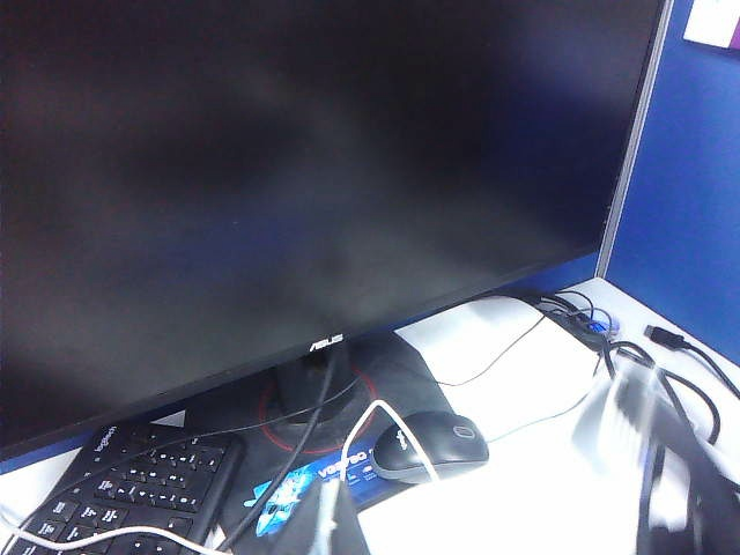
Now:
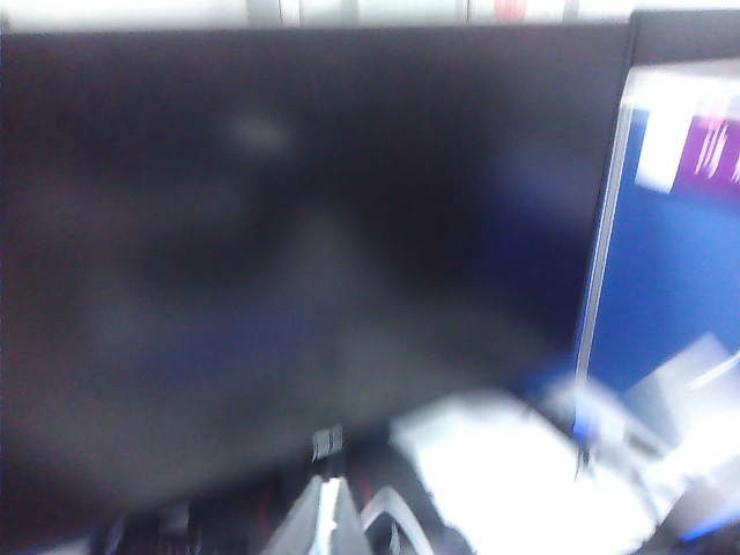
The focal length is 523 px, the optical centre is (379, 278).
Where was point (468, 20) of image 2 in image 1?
out of view
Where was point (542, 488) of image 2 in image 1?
[557, 390]
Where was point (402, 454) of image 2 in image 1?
[409, 357]
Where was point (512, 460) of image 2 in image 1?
[526, 362]
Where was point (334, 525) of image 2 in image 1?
on the gripper
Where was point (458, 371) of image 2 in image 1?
[471, 268]
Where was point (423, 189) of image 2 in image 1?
[435, 37]
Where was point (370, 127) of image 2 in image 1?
out of view
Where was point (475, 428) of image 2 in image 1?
[486, 329]
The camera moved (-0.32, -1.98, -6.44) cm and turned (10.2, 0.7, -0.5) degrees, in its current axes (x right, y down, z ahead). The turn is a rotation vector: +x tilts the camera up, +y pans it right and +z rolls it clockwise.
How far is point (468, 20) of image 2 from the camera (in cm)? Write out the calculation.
Match in image 1: out of view, so can't triangulate
Estimated depth ≈ 38.5 cm
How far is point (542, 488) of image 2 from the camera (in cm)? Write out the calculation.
Match in image 1: (557, 390)
Lens distortion: small
Without the rotation = (557, 390) rotated by (-10.2, -0.7, 0.5) degrees = (558, 493)
Shift in x = 558 − 542 = 16 px
Pixels from centre = 558 − 379 = 179 px
Depth = (focal length × move right − pixels from centre × move ahead) / shift = (523 × (-0.32) − 179 × (-6.44)) / 16 = (-167.36 − (-1152.76)) / 16 = 985.4 / 16 = 61.6 cm
